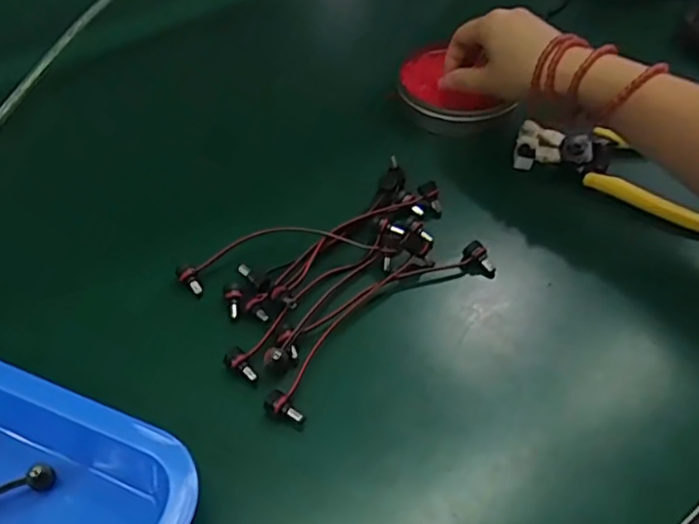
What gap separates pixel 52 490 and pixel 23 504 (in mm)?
15

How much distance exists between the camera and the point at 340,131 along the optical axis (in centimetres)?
68.2

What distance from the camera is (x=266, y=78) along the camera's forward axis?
0.65 meters

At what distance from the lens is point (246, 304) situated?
38.8cm

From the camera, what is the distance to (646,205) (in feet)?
1.48

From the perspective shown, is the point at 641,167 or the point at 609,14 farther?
the point at 609,14

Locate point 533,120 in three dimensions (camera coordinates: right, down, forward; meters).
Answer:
(0.136, -0.105, 0.479)

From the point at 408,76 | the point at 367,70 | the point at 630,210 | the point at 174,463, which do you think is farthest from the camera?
the point at 367,70

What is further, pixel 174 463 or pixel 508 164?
pixel 508 164

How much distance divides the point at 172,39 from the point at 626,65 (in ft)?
1.44

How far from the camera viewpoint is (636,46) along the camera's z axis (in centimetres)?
64.8

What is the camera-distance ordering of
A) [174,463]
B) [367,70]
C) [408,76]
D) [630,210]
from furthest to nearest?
1. [367,70]
2. [408,76]
3. [630,210]
4. [174,463]

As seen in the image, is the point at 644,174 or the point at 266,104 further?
the point at 266,104

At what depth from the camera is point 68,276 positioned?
18.83 inches

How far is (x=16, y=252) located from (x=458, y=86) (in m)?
0.36

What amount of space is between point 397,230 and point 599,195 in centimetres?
15.2

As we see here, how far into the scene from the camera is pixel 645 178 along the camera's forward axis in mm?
475

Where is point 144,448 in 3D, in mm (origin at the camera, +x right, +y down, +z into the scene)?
(-100, 91, 303)

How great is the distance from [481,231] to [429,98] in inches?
5.37

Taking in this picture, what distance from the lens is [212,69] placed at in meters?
0.66

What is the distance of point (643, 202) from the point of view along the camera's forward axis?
1.476 feet

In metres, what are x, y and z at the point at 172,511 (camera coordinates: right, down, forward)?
(-0.080, 0.113, 0.282)
